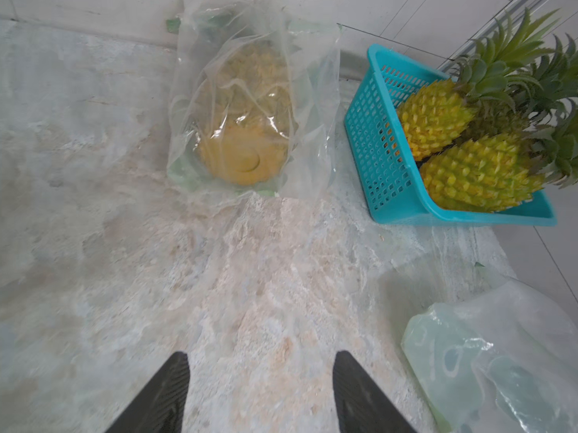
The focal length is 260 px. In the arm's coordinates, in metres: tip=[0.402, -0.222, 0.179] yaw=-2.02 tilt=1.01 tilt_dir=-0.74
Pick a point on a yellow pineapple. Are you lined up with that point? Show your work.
Yellow pineapple: at (248, 138)
Going straight down, the gripper lands at: (186, 356)
Offset right in the image ~ 0.014 m
Offset up in the image ~ 0.153 m
Image right, in the arm's axes = (cos(yaw), sin(yaw)) = (cos(-2.02), sin(-2.02)) = (-0.434, -0.901)
Image up, in the arm's axes = (-sin(yaw), cos(yaw)) = (0.901, -0.434)
Move = offset right * image right + offset up * image up = 0.014 * (-0.434, -0.901) + 0.153 * (0.901, -0.434) = (0.132, -0.079) m
Target = tip + move = (0.402, -0.222) + (0.132, -0.079) = (0.534, -0.301) m
Length of the move = sqrt(0.132**2 + (-0.079)**2) = 0.154 m
Lined up (within 0.02 m)? 0.154 >= 0.02, so no
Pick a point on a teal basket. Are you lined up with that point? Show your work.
Teal basket: at (376, 150)
Going straight down, the gripper lands at: (186, 356)
Offset right in the image ~ 0.223 m
Offset up in the image ~ 0.241 m
Image right, in the arm's axes = (cos(yaw), sin(yaw)) = (cos(-2.02), sin(-2.02)) = (-0.434, -0.901)
Image up, in the arm's axes = (-sin(yaw), cos(yaw)) = (0.901, -0.434)
Move = offset right * image right + offset up * image up = 0.223 * (-0.434, -0.901) + 0.241 * (0.901, -0.434) = (0.120, -0.306) m
Target = tip + move = (0.402, -0.222) + (0.120, -0.306) = (0.522, -0.528) m
Length of the move = sqrt(0.120**2 + (-0.306)**2) = 0.329 m
Lined up (within 0.02 m)? 0.329 >= 0.02, so no
